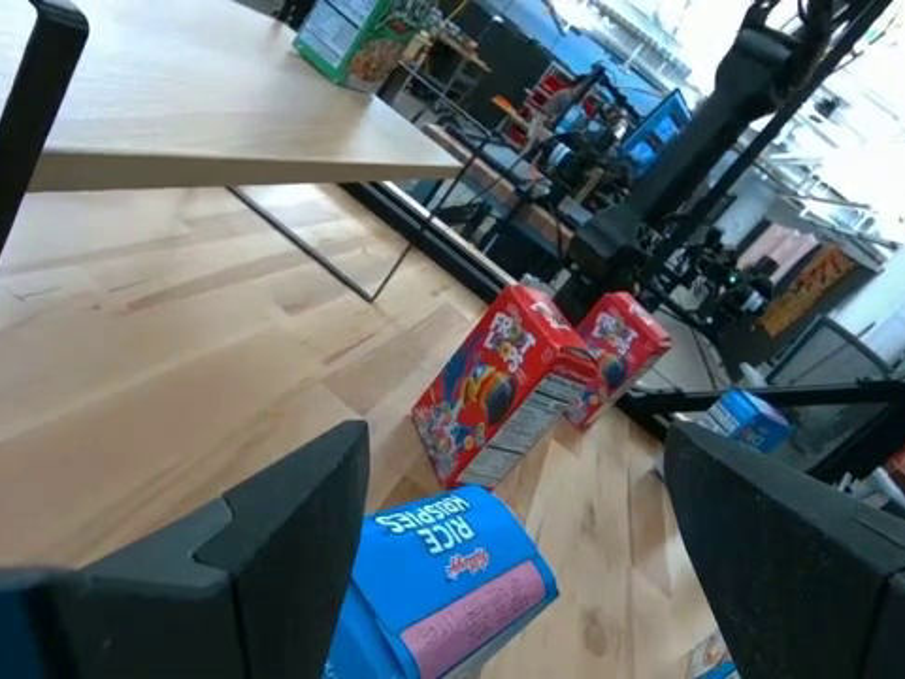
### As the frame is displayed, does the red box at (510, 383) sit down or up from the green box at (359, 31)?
Down.

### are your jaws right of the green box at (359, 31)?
Yes.

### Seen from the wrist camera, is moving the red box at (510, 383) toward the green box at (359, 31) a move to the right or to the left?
Left.

